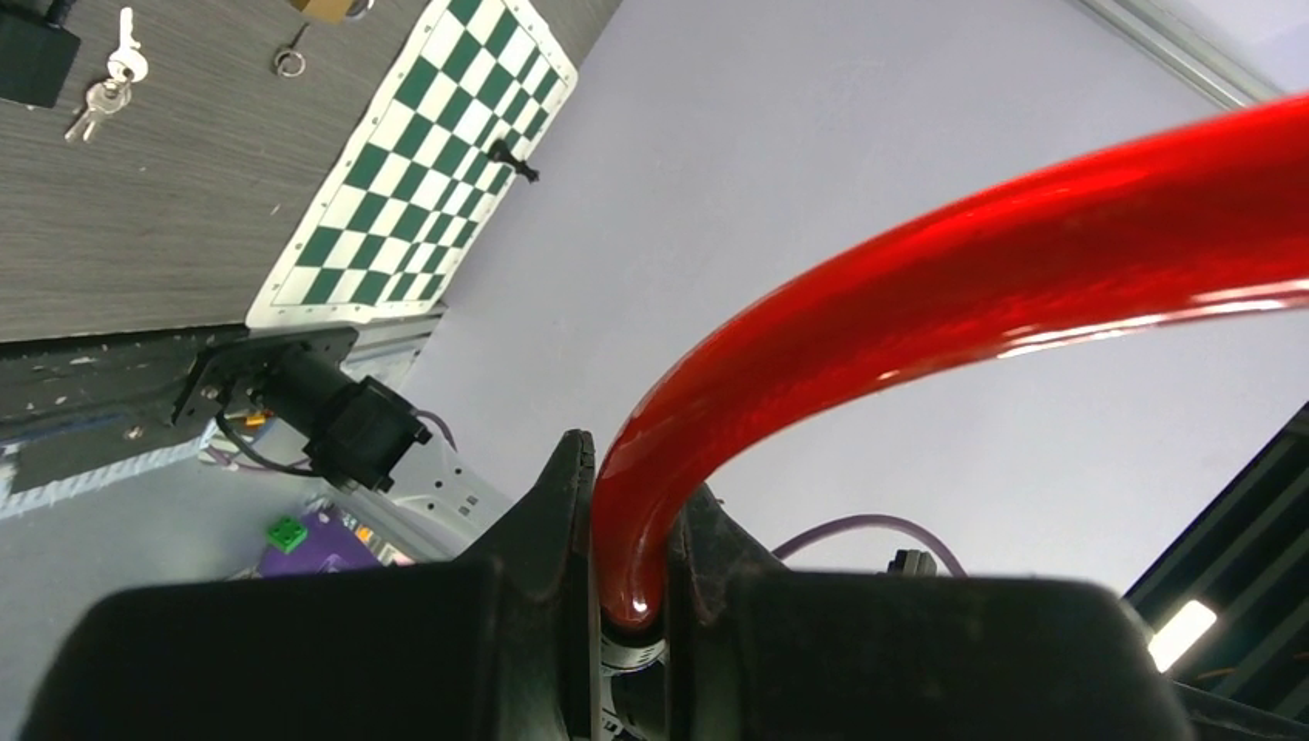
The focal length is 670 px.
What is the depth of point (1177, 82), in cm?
74.9
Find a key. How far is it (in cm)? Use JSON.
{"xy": [107, 93], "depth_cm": 29.7}
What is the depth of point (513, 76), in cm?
63.0
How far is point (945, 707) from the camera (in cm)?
3.0
